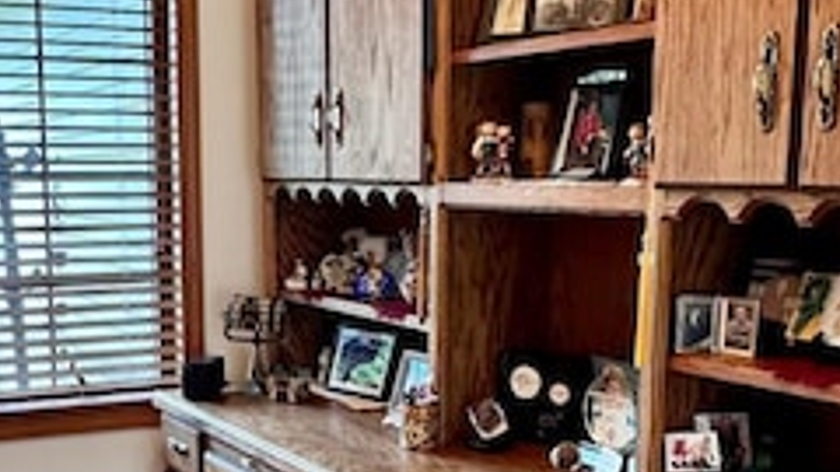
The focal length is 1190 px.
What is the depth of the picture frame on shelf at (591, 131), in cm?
231.6
